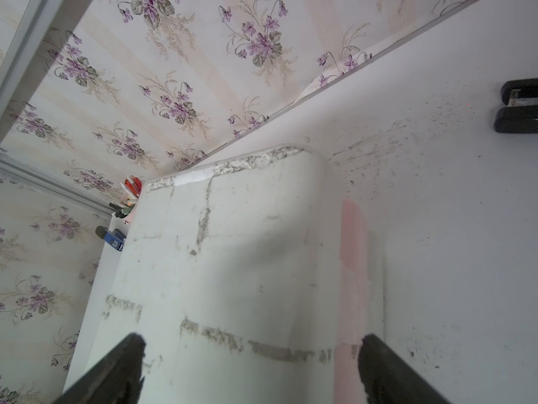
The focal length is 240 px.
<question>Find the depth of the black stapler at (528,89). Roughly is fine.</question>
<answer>10 inches</answer>
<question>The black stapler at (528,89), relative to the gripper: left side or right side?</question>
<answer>Right</answer>
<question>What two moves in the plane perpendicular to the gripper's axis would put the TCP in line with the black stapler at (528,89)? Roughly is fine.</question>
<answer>12 inches to the right, 3 inches up</answer>
